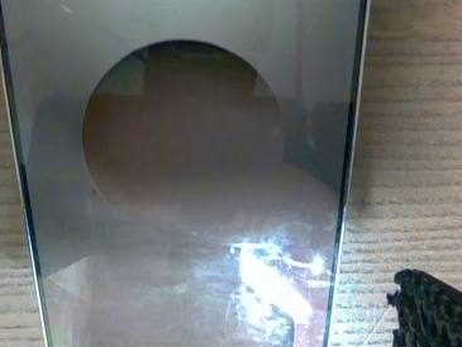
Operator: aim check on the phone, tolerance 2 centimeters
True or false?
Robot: False
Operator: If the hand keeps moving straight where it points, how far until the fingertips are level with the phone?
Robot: 1.8 centimeters
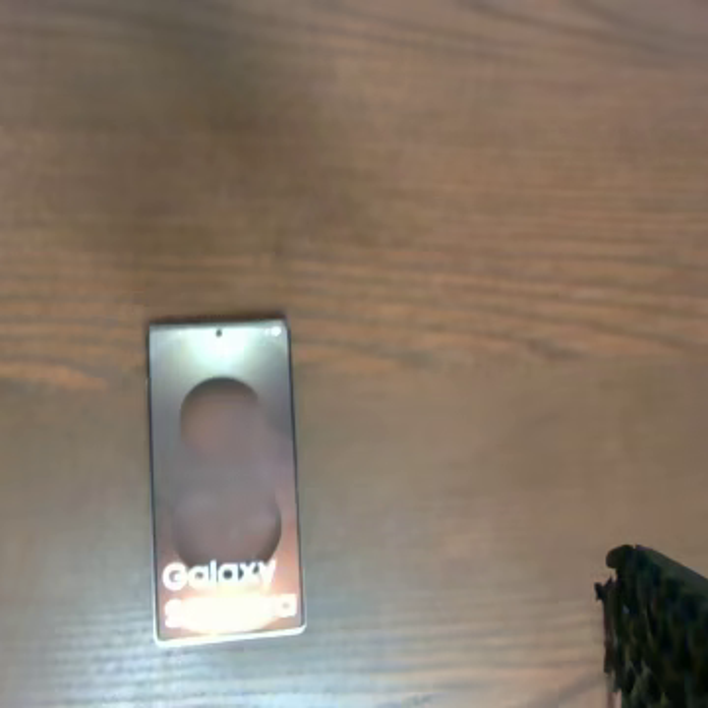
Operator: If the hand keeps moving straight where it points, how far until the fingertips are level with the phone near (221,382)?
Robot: 22.8 centimeters
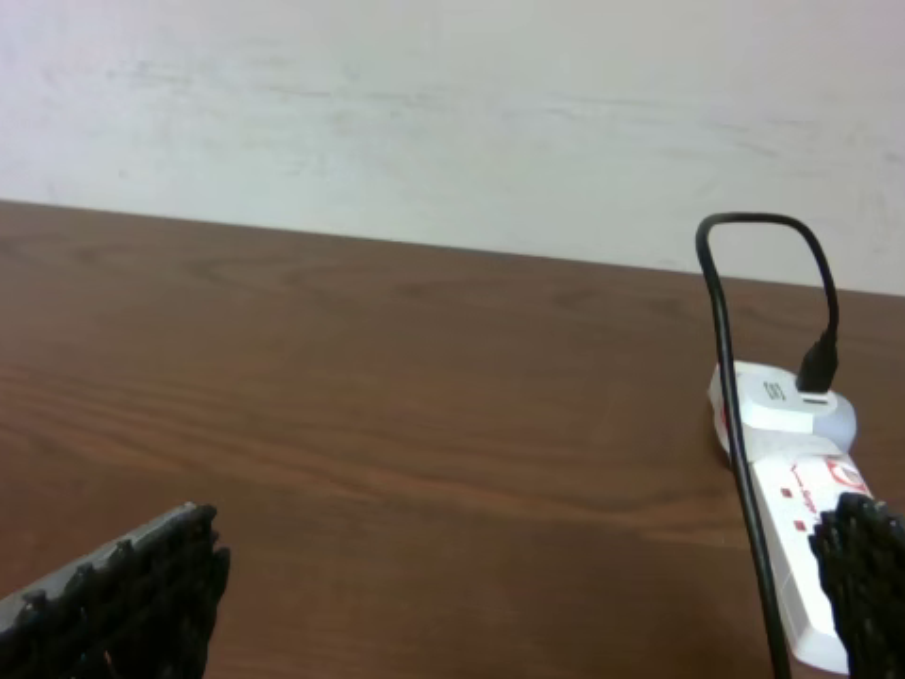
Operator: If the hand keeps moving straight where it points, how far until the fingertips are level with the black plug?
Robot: 22.3 centimeters
